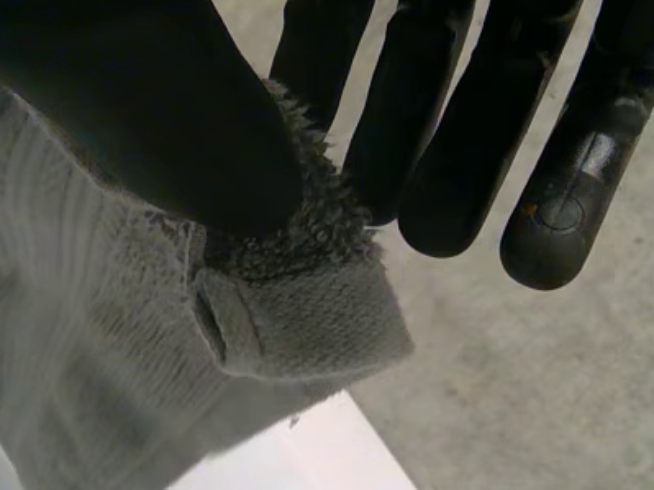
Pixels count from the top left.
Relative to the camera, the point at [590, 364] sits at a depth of 0.668 meters.
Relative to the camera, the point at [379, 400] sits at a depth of 0.768 meters.
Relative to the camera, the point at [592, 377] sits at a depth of 0.668 meters.
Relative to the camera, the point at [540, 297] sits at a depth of 0.683 meters.
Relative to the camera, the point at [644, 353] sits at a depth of 0.646 meters.
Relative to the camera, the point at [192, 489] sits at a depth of 0.501 meters.
